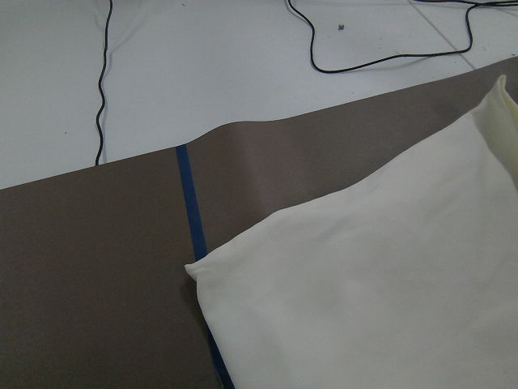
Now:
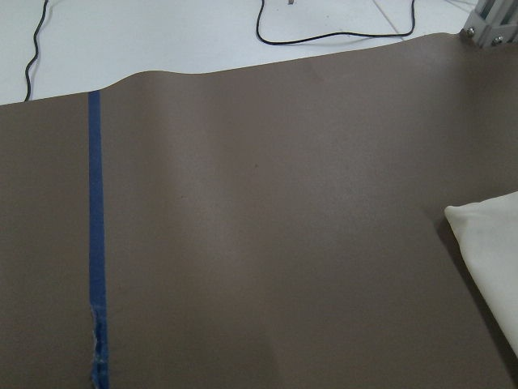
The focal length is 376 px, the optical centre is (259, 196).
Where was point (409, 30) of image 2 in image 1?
[468, 46]
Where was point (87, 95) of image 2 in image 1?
[174, 150]
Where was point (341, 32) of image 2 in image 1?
[397, 54]
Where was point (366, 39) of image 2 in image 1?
[424, 59]
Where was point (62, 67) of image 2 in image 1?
[129, 114]
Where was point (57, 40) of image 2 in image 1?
[121, 87]
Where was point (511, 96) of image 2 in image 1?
out of view
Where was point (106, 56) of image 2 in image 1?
[169, 99]
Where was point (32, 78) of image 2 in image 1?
[103, 128]
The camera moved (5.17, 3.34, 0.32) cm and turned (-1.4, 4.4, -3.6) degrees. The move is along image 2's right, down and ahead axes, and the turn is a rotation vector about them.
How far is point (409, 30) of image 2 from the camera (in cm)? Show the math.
Same point in image 1: (468, 46)
Lens distortion: small
With the camera's turn undone = (468, 46) rotated by (1.4, -4.4, 3.6) degrees = (442, 54)
Disparity in x = 442 - 409 = 33 px
Pixels from centre = 442 - 259 = 183 px
Depth = (focal length * move right - pixels from centre * move ahead) / disparity = (376 * 5.17 - 183 * 0.32) / 33 = (1943.92 - 58.56) / 33 = 1885.36 / 33 = 57.1 cm
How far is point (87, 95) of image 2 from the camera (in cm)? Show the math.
Same point in image 1: (174, 150)
Lens distortion: small
With the camera's turn undone = (174, 150) rotated by (1.4, -4.4, 3.6) degrees = (146, 133)
Disparity in x = 146 - 87 = 59 px
Pixels from centre = 146 - 259 = -113 px
Depth = (focal length * move right - pixels from centre * move ahead) / disparity = (376 * 5.17 - (-113) * 0.32) / 59 = (1943.92 - (-36.16)) / 59 = 1980.08 / 59 = 33.6 cm
